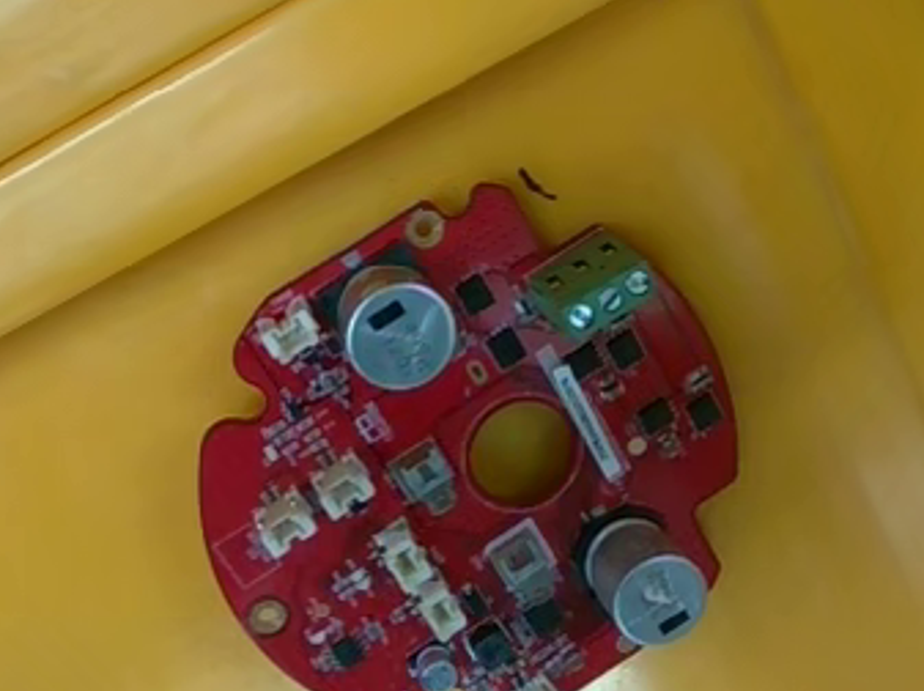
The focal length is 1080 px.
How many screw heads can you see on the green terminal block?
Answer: There are three screw heads on the green terminal block.
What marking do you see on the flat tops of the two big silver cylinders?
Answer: A small black rectangle on each
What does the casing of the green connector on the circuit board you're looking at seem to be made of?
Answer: It seems to be made of plastic.
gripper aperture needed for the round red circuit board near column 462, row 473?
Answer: 3.6 inches
